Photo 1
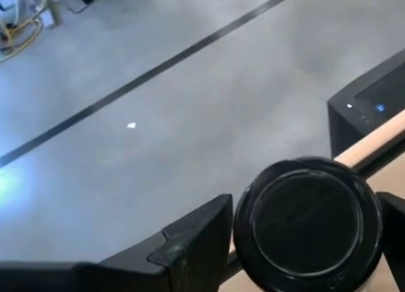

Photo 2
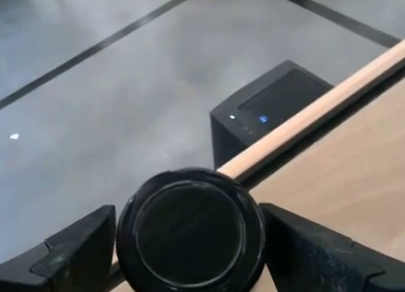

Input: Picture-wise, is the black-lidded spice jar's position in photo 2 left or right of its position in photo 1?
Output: left
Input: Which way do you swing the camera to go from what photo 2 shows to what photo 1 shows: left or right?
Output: left
